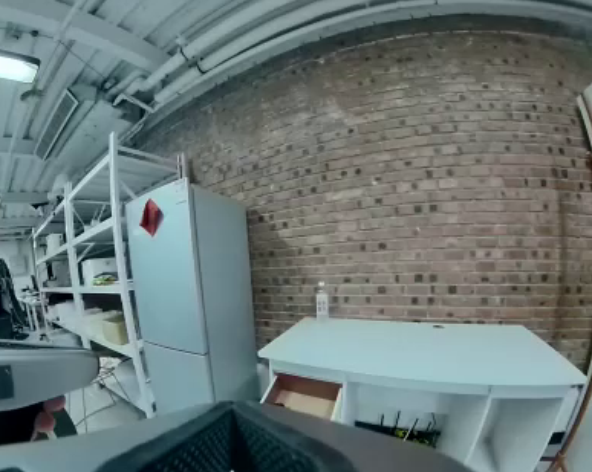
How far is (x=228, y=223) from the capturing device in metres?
1.258

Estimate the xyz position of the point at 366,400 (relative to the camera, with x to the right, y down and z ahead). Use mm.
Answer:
(434, 868, 1085)

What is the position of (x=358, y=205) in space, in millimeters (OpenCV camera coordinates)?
(341, -169, 1307)

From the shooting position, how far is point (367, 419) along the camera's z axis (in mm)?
1078

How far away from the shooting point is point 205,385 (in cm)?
89.7

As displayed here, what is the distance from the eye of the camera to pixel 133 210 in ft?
3.487

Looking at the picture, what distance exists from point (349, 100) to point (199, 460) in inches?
63.10

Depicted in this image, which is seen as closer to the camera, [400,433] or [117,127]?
[400,433]

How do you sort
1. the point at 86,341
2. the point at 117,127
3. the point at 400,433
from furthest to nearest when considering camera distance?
the point at 117,127
the point at 86,341
the point at 400,433

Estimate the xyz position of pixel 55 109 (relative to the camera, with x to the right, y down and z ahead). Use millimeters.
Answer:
(-1964, -1286, 1291)

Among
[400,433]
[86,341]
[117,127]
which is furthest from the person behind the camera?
[117,127]

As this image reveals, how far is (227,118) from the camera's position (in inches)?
63.95

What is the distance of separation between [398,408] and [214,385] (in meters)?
1.003

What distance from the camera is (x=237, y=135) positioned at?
5.207ft

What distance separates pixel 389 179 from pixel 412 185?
121 millimetres

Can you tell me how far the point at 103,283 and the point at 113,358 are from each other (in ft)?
1.789

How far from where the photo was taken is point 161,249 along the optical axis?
3.254ft

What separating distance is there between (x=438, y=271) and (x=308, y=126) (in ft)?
3.535

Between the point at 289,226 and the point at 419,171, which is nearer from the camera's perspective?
the point at 419,171

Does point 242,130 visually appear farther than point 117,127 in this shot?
No

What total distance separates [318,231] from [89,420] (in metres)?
2.074

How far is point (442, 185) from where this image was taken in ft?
3.842

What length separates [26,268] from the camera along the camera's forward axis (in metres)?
3.083
